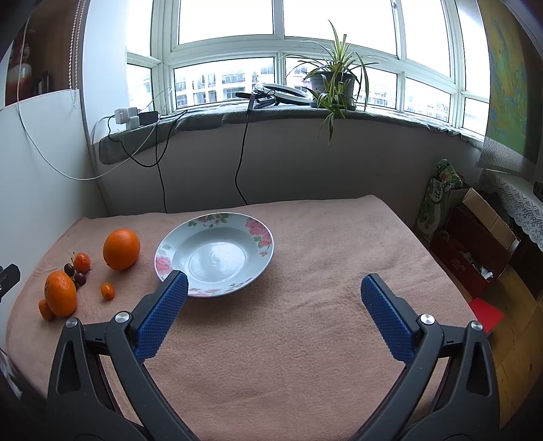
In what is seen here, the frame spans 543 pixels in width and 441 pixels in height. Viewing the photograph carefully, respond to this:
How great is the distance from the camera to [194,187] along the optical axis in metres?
0.546

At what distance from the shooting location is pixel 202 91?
108.6 centimetres

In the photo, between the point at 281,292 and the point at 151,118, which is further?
the point at 151,118

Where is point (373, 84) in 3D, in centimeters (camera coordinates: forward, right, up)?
(113.0, 70.1, 90.8)

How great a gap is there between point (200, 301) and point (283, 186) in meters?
0.406

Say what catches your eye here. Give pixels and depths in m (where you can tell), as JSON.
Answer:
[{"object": "potted plant", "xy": [334, 81]}, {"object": "empty flowered plate", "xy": [216, 253], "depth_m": 0.316}, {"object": "big orange", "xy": [61, 293]}, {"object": "grey windowsill", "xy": [238, 115], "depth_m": 0.475}, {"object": "tiny kumquat", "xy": [108, 291], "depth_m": 0.222}]

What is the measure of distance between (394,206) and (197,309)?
0.716m

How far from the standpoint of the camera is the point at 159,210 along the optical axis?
0.567 m

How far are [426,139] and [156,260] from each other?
815mm

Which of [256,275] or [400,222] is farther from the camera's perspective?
[400,222]

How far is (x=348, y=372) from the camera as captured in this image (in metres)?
0.153

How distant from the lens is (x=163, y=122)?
0.463m

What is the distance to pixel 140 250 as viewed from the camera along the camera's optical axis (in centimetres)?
32.1

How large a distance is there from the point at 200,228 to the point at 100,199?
0.501m

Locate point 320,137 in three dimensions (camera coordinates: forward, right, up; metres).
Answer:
(0.523, 0.125, 0.205)

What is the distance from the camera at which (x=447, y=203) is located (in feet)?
1.819

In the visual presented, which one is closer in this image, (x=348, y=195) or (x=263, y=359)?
(x=263, y=359)

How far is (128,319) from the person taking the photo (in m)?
0.060
